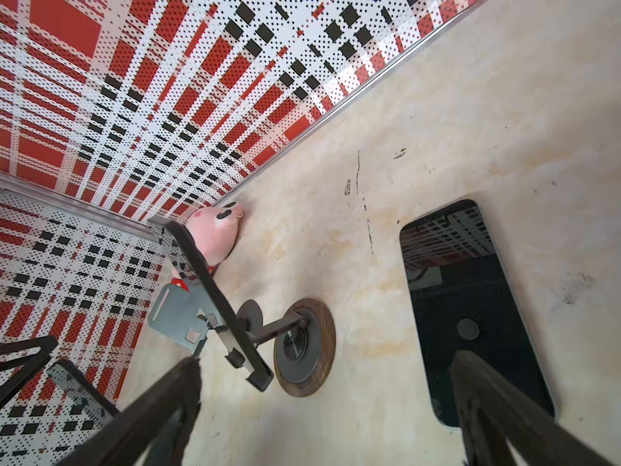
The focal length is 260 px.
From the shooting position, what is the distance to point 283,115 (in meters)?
0.518

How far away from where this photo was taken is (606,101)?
0.165m

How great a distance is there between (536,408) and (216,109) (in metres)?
0.574

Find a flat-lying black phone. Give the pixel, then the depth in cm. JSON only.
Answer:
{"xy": [474, 306], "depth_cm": 17.7}

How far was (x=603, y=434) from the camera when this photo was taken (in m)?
0.123

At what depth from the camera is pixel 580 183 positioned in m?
0.161

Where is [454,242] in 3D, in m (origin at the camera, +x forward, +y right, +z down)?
(0.200, 0.115, 0.007)

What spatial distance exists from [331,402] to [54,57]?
62.4 centimetres

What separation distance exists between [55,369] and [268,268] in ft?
0.996

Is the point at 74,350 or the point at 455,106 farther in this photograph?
the point at 74,350

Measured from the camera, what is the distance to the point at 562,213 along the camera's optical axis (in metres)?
0.163

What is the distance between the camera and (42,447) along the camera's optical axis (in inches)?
25.21

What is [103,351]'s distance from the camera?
0.752 m

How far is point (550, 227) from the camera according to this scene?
166 mm

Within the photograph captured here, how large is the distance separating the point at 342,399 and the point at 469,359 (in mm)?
183

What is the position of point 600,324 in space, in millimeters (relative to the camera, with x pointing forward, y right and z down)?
(136, 162, 48)

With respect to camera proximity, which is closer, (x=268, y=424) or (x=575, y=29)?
(x=575, y=29)

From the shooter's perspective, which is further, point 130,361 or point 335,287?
point 130,361
